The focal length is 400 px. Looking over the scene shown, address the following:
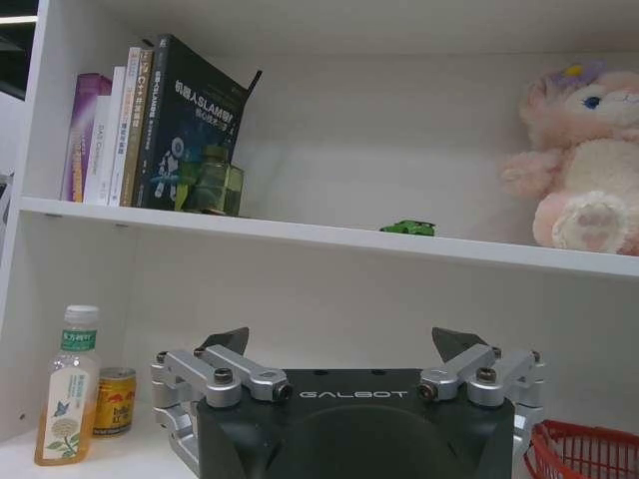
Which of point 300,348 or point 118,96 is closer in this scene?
point 118,96

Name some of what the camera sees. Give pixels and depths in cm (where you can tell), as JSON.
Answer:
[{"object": "tiny green toy car", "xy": [407, 228]}, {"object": "green label", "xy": [79, 340], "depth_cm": 52.8}, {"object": "small orange can", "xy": [116, 401], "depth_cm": 59.1}, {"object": "white shelf", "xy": [329, 238], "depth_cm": 42.7}, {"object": "pink plush bear", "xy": [585, 166], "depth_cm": 46.9}]

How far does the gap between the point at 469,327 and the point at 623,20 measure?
467mm

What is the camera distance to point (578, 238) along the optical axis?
1.266 feet

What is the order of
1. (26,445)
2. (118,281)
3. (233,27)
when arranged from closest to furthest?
(26,445), (233,27), (118,281)

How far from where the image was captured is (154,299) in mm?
747

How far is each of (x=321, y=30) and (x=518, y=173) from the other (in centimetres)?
37.2

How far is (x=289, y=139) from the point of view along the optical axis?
2.298ft

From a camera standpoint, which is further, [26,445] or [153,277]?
[153,277]

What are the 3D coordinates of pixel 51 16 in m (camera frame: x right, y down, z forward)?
(-0.376, -0.321, 0.555)

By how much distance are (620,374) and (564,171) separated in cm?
31.6

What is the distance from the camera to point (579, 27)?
0.539m

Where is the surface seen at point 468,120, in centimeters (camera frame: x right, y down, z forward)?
(24.0, -19.8, 62.7)

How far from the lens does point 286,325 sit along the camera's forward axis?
0.682 meters

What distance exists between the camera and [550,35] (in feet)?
1.847

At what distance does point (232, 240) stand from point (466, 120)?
17.60 inches

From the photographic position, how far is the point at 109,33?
651mm

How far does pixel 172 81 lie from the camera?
0.570 meters
